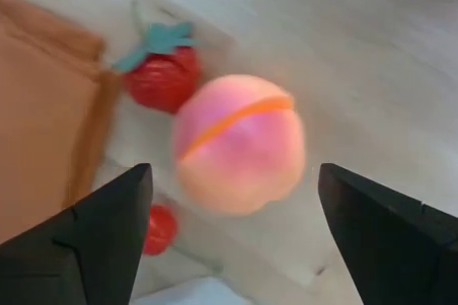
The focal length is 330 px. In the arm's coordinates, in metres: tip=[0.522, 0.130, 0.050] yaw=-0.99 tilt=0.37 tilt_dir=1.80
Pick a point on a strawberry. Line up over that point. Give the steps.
Strawberry: pixel (161, 77)
Spot straight below the gripper: (247, 175)
Gap right in the picture ≈ -0.038 m
Gap up in the picture ≈ 0.029 m
Picture right, in the arm's axes = (cos(yaw), sin(yaw)) = (cos(-0.99), sin(-0.99)) = (0.549, -0.836)
Picture up, in the arm's axes = (-sin(yaw), cos(yaw)) = (0.836, 0.549)
Move = gap right × picture right + gap up × picture up = -0.038 × (0.549, -0.836) + 0.029 × (0.836, 0.549) = (0.003, 0.048) m
Target = tip + move = (0.522, 0.130) + (0.003, 0.048) = (0.525, 0.178) m
Length of the move = √(0.003² + 0.048²) = 0.048 m
Lined up before the move (within 0.02 m)? 0.048 ≥ 0.02, so no
